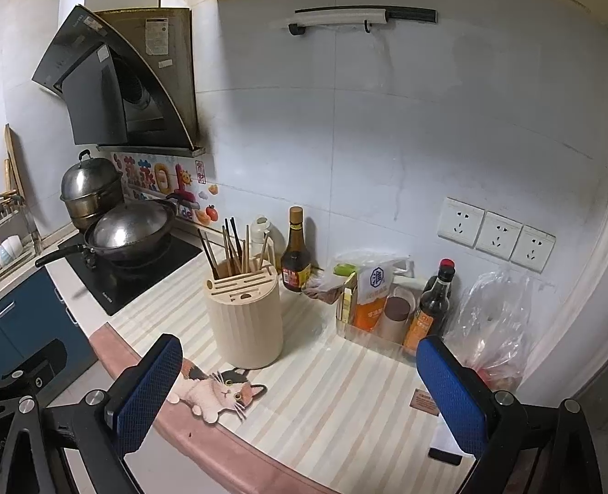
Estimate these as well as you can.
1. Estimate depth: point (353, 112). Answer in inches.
21.3 in.
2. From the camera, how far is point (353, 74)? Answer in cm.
49.7 cm.
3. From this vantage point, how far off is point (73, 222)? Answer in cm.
91.3 cm.
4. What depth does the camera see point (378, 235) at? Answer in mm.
658 mm.
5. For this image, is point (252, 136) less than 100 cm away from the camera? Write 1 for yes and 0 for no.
1
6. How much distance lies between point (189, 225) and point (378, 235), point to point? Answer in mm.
729 mm.
